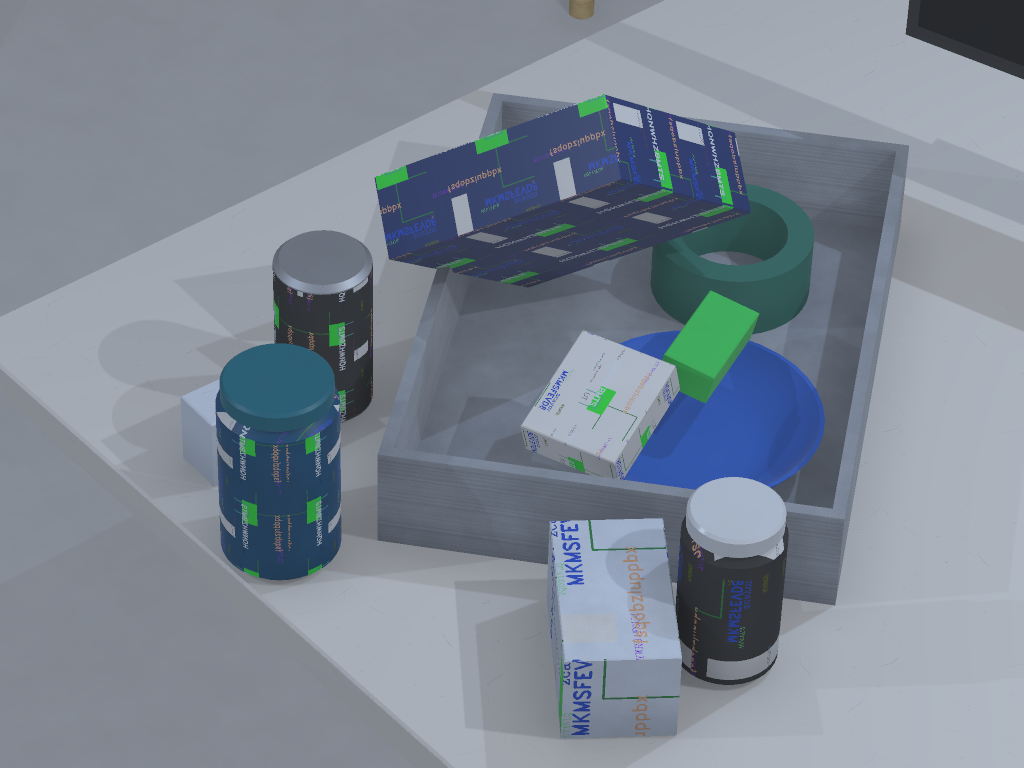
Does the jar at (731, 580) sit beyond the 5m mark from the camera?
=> No.
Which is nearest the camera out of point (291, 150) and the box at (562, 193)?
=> The box at (562, 193).
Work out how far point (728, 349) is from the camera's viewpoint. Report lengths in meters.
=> Around 2.51m.
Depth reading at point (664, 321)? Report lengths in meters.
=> Around 2.63m.
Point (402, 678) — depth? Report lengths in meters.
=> Around 2.36m.
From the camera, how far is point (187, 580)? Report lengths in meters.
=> Around 3.48m.
